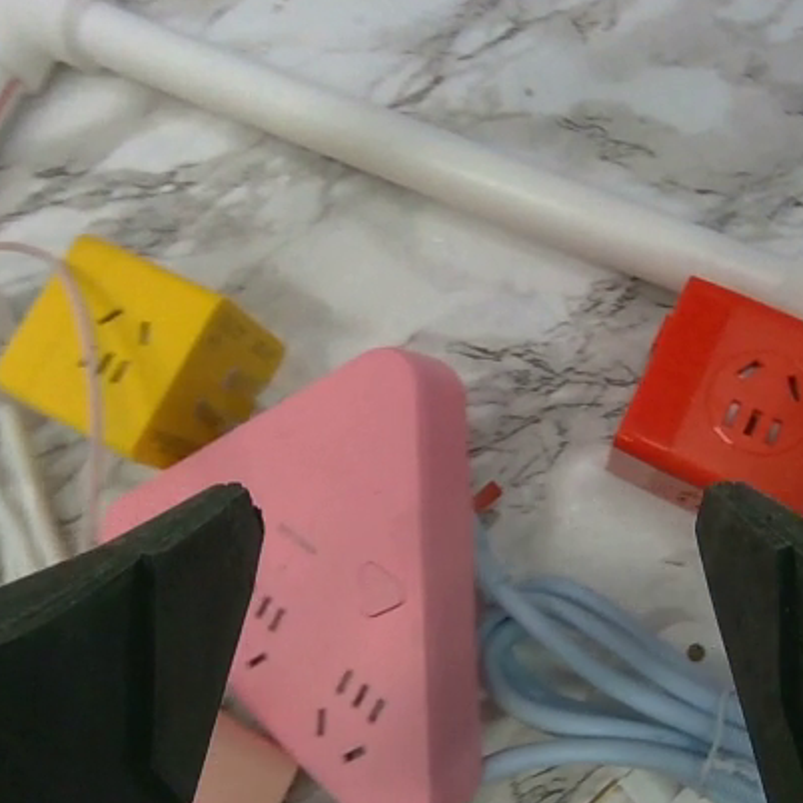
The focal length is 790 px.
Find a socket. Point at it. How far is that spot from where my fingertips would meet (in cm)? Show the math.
Where the fingertips would meet: at (478, 501), depth ≈ 14.9 cm
Socket: at (356, 658), depth ≈ 21.9 cm
Ahead = object depth − fingertip depth = 21.9 − 14.9 = 7.0 cm
Right of the fingertips ≈ -3.7 cm
Down from the fingertips ≈ 5.3 cm
Distance = √(ahead² + right² + down²) = √(7.0² + (-3.7)² + 5.3²) = 9.5 cm
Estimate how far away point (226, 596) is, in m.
0.13
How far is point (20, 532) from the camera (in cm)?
25.7
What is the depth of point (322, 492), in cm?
23.1
